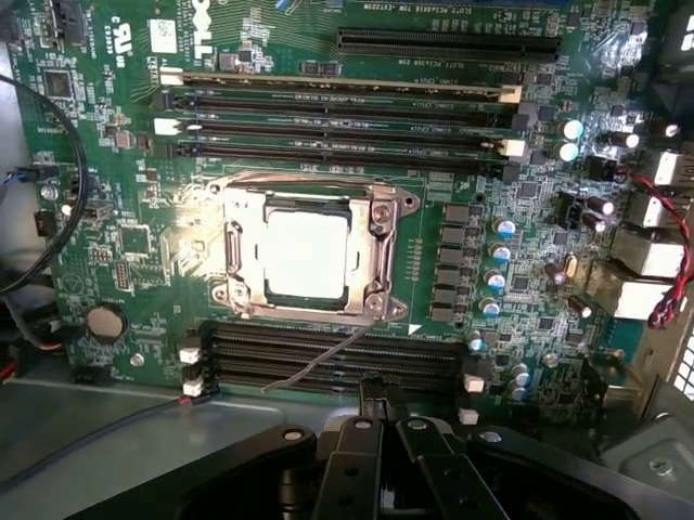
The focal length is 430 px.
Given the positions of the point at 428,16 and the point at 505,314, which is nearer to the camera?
the point at 428,16

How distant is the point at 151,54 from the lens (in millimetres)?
192

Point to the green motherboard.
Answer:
(118, 260)

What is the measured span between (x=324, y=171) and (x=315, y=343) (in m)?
0.093

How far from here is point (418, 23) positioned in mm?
178

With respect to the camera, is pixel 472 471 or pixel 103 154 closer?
pixel 472 471

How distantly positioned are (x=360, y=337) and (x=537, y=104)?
0.140m

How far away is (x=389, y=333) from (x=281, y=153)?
0.354 ft

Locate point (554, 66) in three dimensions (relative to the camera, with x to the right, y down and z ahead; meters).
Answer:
(0.088, -0.084, 0.179)

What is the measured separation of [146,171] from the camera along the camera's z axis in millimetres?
210

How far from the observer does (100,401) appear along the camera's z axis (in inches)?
9.44

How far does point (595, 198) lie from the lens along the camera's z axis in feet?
0.633

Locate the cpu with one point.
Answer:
(308, 255)

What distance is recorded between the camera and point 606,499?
3.00 inches

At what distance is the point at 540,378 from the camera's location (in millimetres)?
230

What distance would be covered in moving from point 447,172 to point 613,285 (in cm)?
8.9

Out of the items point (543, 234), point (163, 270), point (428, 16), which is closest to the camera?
point (428, 16)

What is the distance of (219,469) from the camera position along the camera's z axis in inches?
3.35

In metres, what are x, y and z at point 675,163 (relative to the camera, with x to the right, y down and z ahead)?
(0.135, -0.042, 0.173)
